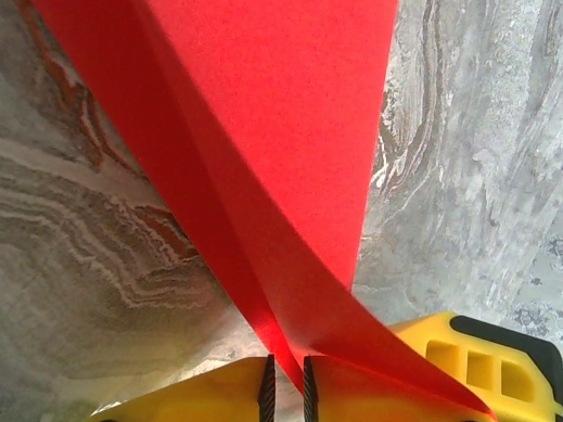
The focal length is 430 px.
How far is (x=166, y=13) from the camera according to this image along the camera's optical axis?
0.06 m

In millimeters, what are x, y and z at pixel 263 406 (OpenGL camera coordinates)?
(-3, -33, -70)

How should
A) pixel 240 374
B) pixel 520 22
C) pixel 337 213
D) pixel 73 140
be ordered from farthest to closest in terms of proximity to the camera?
pixel 520 22 > pixel 337 213 > pixel 240 374 > pixel 73 140

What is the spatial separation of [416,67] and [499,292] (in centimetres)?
40.1

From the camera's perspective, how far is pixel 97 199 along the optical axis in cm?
6.2

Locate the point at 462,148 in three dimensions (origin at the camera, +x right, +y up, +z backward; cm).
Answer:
(7.5, 2.6, -17.6)

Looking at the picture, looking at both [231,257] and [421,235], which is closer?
[231,257]

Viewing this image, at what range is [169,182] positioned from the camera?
0.07 m

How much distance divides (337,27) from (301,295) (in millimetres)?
56

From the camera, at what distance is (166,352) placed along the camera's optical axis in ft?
0.29

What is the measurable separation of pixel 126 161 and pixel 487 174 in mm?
206

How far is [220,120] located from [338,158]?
0.131 ft

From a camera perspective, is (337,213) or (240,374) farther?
(337,213)

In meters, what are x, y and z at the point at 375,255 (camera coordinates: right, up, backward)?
(0.033, -0.016, -0.150)

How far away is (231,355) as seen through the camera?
0.11m

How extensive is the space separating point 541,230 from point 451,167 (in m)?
0.43

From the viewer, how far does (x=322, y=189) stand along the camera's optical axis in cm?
10.3

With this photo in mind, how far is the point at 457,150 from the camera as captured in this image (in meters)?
0.17

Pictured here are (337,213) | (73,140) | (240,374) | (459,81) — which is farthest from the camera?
(459,81)

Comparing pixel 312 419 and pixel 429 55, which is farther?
pixel 429 55

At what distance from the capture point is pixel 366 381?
0.07m

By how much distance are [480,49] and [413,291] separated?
111 millimetres

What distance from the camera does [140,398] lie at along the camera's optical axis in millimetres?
70
